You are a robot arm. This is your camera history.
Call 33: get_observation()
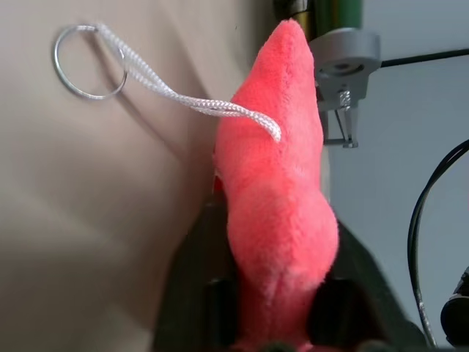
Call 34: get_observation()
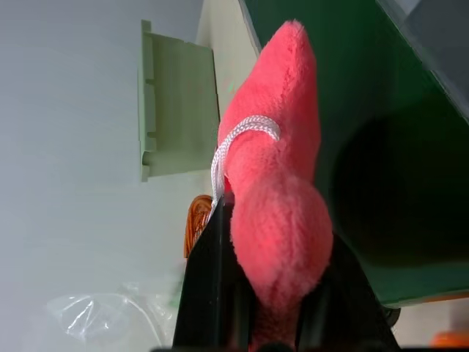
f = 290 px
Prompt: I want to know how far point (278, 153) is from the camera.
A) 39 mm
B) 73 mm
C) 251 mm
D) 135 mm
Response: B) 73 mm

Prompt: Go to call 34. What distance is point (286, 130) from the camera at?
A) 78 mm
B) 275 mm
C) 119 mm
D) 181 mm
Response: A) 78 mm

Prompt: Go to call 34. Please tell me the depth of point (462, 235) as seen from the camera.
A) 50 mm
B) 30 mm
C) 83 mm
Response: C) 83 mm

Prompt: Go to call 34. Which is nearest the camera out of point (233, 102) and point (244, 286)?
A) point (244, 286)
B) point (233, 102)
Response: A) point (244, 286)

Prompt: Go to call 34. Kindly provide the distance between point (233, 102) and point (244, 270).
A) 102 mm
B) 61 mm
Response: B) 61 mm

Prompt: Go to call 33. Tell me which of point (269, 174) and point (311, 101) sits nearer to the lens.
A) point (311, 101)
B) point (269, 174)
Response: B) point (269, 174)

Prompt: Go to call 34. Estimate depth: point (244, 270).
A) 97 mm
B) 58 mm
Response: B) 58 mm

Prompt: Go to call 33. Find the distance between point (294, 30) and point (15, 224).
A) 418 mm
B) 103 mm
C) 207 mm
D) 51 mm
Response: B) 103 mm

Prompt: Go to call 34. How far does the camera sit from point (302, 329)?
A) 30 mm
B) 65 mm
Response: B) 65 mm

